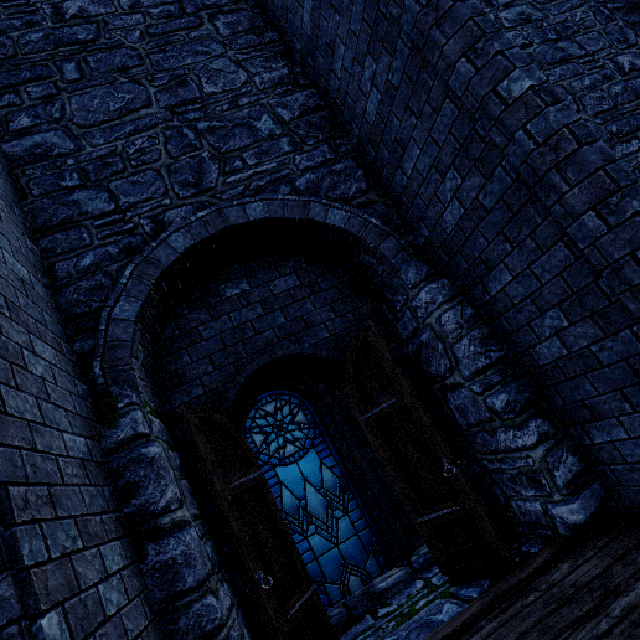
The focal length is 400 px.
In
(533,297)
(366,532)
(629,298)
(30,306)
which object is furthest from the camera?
(366,532)

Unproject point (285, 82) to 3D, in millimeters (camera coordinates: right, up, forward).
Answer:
(-433, 2985, 5221)

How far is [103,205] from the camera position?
415cm

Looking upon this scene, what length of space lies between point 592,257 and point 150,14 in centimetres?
601

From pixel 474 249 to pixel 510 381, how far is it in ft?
4.15

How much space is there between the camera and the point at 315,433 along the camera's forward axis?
6417 millimetres

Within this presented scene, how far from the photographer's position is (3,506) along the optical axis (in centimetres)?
164

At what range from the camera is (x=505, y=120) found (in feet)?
9.66

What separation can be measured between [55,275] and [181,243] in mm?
1206

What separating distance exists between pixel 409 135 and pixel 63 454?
3.89 metres

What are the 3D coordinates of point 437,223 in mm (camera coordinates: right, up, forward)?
(1178, 950, 4071)

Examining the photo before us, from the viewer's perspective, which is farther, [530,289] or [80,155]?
[80,155]

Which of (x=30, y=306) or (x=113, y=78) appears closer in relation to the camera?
(x=30, y=306)

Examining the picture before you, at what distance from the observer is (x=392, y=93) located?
3.96m

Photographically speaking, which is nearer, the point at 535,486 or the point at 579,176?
the point at 579,176

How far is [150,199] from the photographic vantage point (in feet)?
14.0

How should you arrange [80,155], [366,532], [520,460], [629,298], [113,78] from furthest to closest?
1. [366,532]
2. [113,78]
3. [80,155]
4. [520,460]
5. [629,298]

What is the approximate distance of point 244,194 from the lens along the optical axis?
14.5ft

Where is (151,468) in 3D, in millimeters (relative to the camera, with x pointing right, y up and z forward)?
(-1304, -1159, 3001)

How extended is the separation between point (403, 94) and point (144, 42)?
140 inches

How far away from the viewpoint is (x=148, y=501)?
9.47 ft

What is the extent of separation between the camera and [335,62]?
15.1 ft

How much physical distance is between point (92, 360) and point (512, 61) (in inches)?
160
